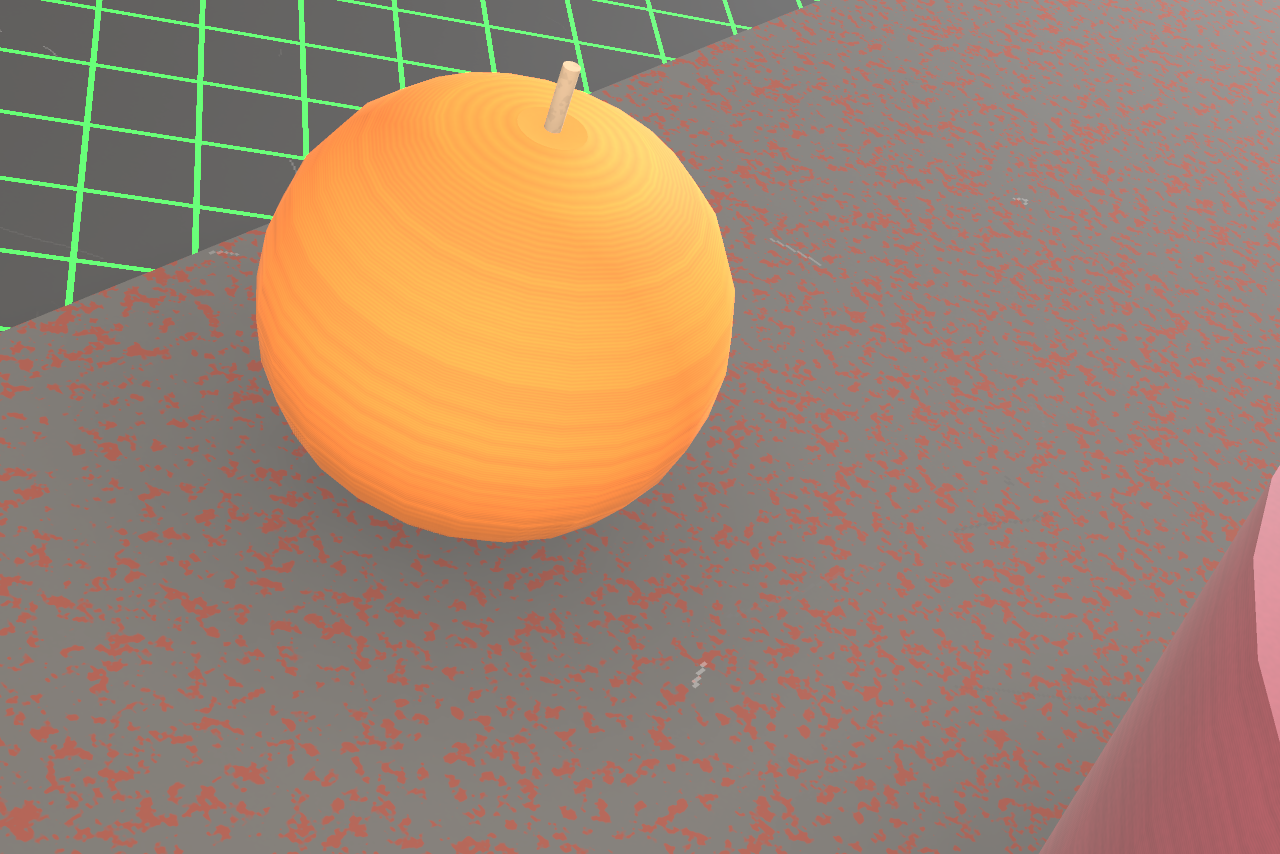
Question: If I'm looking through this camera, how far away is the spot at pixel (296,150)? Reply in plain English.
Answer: Along the camera's viewing axis, the spot at pixel (296,150) is 37.5 cm out.

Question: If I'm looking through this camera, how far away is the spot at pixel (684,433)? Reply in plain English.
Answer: Along the camera's viewing axis, the spot at pixel (684,433) is 29.1 cm out.

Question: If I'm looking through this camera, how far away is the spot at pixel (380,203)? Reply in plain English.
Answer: Along the camera's viewing axis, the spot at pixel (380,203) is 27.2 cm out.

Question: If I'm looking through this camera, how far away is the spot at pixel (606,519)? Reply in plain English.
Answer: Along the camera's viewing axis, the spot at pixel (606,519) is 32.2 cm out.

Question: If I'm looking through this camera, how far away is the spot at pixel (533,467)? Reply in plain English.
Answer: Along the camera's viewing axis, the spot at pixel (533,467) is 27.6 cm out.

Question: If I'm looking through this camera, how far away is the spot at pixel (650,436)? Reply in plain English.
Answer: Along the camera's viewing axis, the spot at pixel (650,436) is 28.2 cm out.

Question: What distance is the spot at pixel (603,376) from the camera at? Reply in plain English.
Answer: The estimated depth of the spot at pixel (603,376) from the camera is 27.2 cm.

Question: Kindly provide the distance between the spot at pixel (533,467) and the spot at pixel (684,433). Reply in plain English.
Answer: The vector from the spot at pixel (533,467) to the spot at pixel (684,433) has a length of 2.6 cm.

